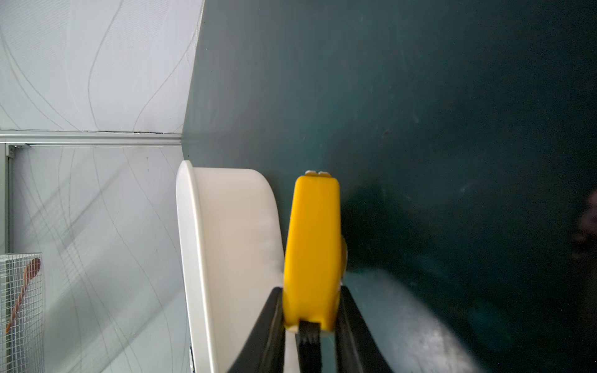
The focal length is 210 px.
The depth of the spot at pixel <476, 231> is 7.0 centimeters.
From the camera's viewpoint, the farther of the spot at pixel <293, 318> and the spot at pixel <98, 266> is the spot at pixel <98, 266>.
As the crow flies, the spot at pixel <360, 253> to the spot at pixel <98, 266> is 74.5 centimeters.
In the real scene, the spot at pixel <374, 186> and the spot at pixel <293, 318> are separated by 6.3 centimeters, point to point.
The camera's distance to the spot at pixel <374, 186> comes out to 10.2 centimeters.
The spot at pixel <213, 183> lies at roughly 15.7 centimeters from the camera.
